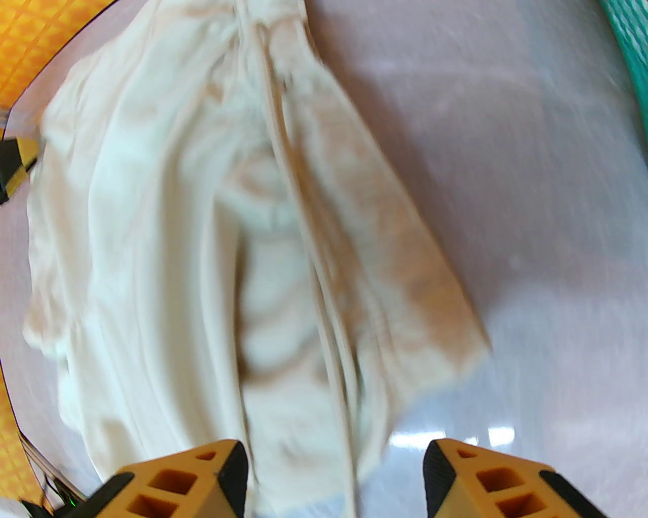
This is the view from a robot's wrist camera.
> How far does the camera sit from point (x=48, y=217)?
26.8 cm
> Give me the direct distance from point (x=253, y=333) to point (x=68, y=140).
30.3 cm
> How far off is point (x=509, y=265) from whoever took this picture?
15.0 cm
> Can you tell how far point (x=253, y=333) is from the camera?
18.0 cm
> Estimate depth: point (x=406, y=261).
16.4 cm
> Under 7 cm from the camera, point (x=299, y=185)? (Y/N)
N
